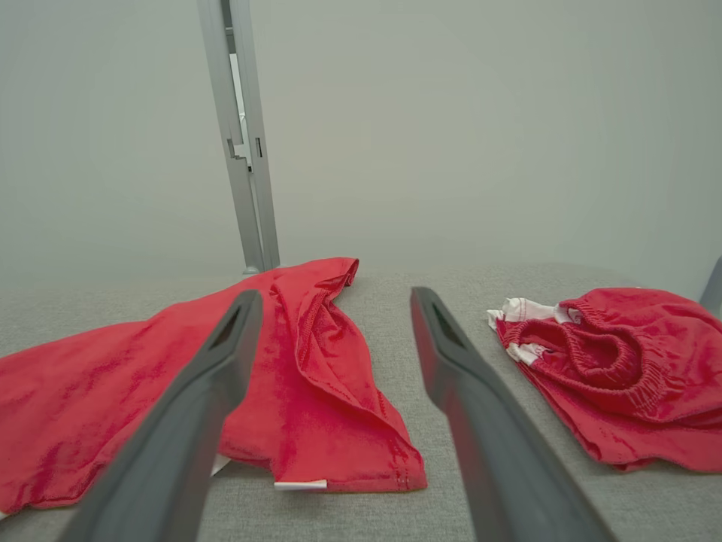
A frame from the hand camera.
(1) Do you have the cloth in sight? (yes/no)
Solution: yes
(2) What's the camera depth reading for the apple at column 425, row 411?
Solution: not in frame
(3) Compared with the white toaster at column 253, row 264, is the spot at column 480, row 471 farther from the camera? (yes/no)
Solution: no white toaster visible
